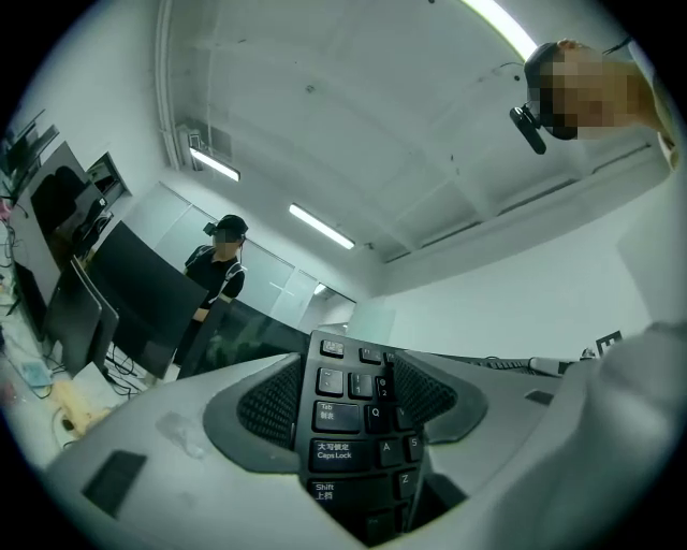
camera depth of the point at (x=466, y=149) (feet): 4.5
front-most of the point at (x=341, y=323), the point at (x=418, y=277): point at (x=418, y=277)
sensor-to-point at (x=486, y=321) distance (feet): 4.1
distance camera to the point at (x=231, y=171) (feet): 6.4
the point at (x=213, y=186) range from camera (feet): 8.0
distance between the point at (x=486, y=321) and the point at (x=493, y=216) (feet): 5.2
